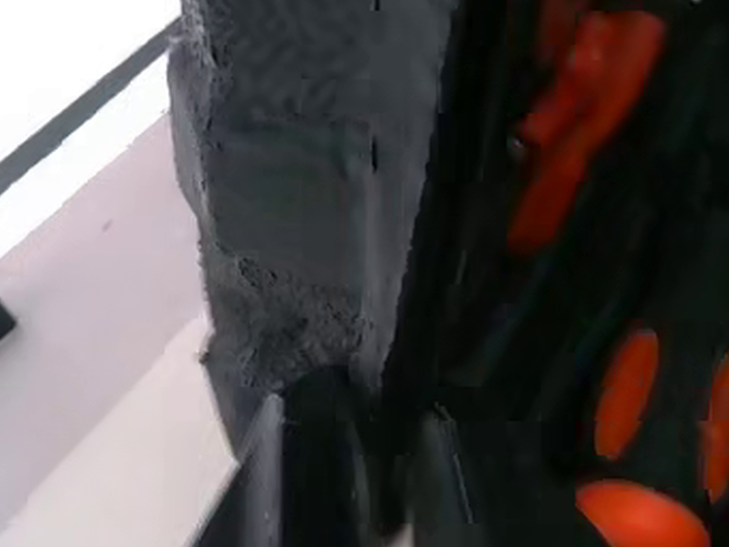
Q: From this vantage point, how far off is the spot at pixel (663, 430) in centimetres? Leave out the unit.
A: 13.8
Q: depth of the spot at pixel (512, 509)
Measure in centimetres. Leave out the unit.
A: 6.9
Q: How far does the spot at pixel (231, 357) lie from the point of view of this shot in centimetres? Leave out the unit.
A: 12.4
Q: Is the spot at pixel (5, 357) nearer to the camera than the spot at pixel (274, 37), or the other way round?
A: spot at pixel (274, 37)
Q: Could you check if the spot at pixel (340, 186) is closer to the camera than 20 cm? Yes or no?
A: Yes
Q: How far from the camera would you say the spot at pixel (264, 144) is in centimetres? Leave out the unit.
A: 9.4
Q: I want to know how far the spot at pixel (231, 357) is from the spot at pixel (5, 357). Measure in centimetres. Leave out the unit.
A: 32.5
